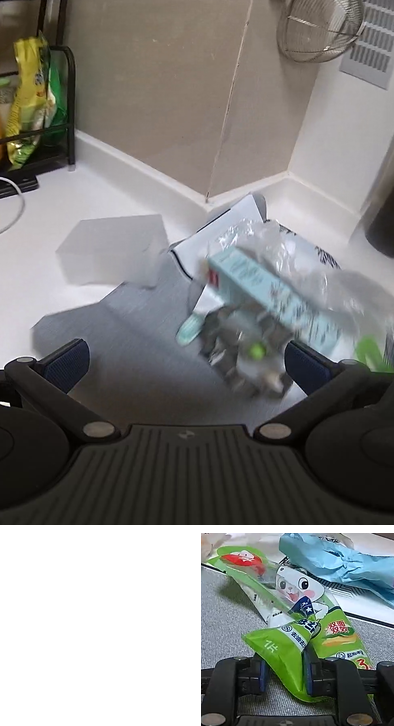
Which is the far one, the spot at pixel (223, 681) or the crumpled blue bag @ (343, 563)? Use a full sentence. Comparing how far the spot at pixel (223, 681) and the crumpled blue bag @ (343, 563) are from the camera, the farther is the crumpled blue bag @ (343, 563).
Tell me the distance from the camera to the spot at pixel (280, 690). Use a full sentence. Looking through the camera, the spot at pixel (280, 690) is about 14.5 cm away.
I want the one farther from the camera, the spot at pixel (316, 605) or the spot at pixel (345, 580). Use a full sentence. As for the spot at pixel (316, 605) and the spot at pixel (345, 580), the farther away is the spot at pixel (345, 580).
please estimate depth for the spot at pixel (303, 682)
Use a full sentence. The z-distance from the camera to the spot at pixel (303, 682) is 11.6 cm.
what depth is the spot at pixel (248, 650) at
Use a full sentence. The spot at pixel (248, 650) has a depth from the camera of 18.0 cm.
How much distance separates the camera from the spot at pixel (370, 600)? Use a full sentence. The camera sees the spot at pixel (370, 600) at a depth of 22.8 cm.
